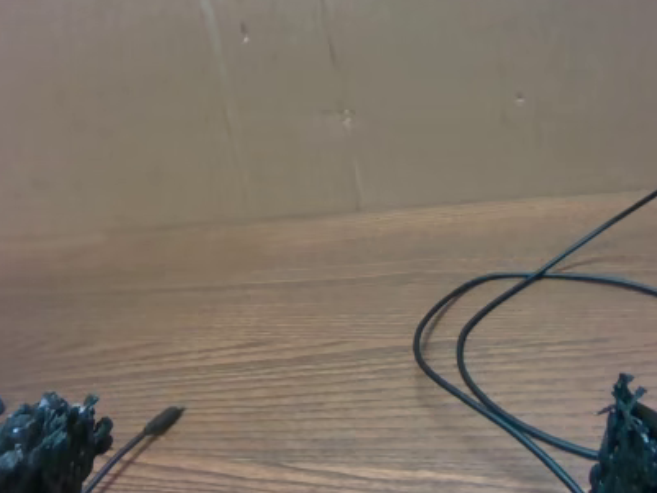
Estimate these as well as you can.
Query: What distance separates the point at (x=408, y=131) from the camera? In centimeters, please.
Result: 60.3 cm
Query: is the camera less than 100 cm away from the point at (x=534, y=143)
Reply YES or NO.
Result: YES
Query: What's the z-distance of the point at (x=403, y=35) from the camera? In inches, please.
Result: 22.0 in
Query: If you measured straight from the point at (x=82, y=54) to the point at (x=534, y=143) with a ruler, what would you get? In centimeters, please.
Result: 55.6 cm
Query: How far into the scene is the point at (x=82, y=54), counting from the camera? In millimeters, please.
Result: 666 mm
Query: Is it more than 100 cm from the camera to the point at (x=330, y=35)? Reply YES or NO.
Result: NO
